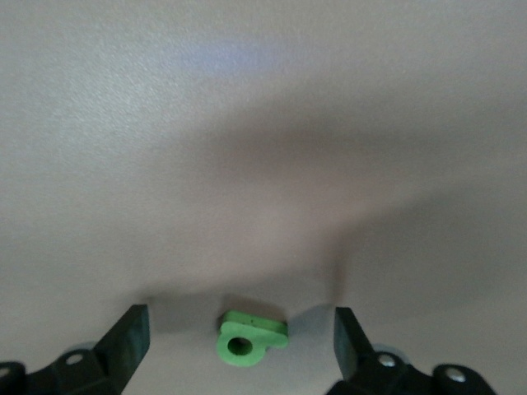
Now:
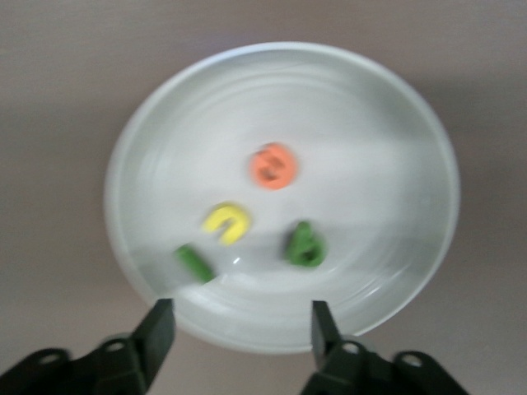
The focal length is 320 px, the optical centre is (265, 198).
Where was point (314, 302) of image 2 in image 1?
on the gripper
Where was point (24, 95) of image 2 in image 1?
out of view
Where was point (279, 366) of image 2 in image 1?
out of view
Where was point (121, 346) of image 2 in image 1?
on the gripper
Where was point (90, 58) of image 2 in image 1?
out of view
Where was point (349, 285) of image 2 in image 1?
out of view
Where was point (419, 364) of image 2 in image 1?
on the gripper
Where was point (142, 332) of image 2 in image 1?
on the gripper
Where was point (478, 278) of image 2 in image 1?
out of view
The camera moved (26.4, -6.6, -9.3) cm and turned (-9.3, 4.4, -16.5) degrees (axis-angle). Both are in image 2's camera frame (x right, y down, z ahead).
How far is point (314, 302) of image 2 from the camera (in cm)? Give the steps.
Same point in image 1: it moves with the camera, so can't triangulate
Depth ≈ 14.8 cm
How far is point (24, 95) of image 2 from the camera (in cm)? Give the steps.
Same point in image 1: out of view, so can't triangulate
Depth ≈ 18.3 cm
